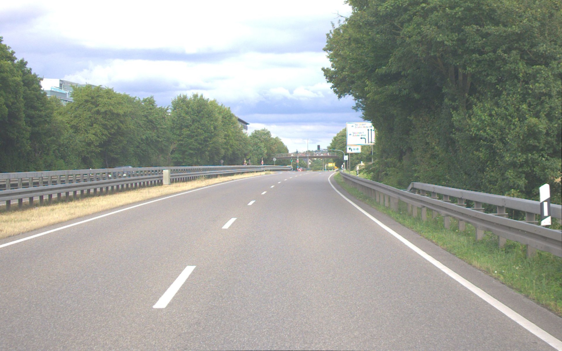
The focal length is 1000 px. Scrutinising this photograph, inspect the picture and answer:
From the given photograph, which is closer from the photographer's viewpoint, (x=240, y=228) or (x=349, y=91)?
(x=240, y=228)

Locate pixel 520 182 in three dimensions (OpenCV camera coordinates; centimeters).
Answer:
(582, 25, 2415)

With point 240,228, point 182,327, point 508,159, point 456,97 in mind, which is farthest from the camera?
point 456,97

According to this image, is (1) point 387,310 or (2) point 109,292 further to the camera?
(2) point 109,292

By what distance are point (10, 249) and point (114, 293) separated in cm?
593

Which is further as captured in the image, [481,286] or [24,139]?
[24,139]

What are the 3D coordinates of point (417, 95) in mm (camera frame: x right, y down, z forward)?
(5261, -2893, 38192)

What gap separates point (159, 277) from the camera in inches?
504

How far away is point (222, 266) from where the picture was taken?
1413 centimetres

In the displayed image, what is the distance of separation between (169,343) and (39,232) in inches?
478

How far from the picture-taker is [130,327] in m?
9.07

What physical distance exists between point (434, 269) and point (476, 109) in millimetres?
16220

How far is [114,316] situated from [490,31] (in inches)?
750

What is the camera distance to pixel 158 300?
10.8 metres

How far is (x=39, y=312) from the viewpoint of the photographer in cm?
989

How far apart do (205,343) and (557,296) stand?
4784 mm

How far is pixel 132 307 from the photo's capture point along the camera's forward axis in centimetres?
1040

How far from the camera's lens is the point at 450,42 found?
27624 mm

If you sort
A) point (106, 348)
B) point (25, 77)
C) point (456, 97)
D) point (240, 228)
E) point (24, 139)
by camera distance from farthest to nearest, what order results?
point (24, 139) → point (25, 77) → point (456, 97) → point (240, 228) → point (106, 348)

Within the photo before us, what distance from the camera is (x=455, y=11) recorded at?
26276 mm

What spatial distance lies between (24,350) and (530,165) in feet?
61.1

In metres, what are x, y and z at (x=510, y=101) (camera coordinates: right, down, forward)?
(5.95, -1.79, 25.76)

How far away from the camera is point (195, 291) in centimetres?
1144
